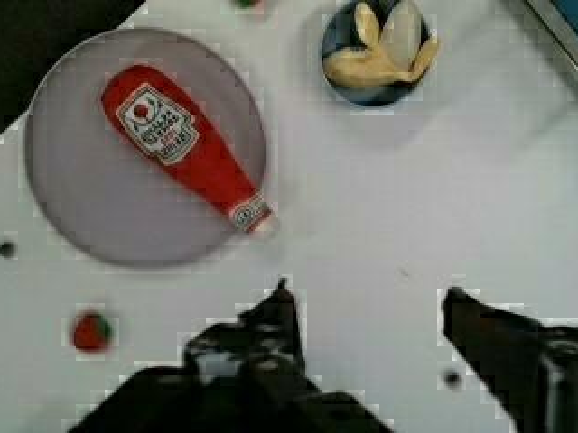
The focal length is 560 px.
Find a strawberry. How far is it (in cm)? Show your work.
Location: (91, 331)
Opposite edges: (71, 331), (112, 331)
Span in the image = 112 - 71 = 41 px
Actual span ≈ 4.2 cm
Distance = focal length · actual span / span in the image = 560 · 4.2 / 41 = 57.4 cm
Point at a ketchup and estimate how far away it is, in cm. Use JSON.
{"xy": [185, 150], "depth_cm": 53.7}
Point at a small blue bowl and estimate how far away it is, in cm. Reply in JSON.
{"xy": [382, 96], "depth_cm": 58.2}
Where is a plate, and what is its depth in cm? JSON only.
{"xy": [82, 193], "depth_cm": 57.3}
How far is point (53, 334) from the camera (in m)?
0.580
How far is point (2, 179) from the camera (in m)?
0.573
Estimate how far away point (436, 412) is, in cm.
58.9
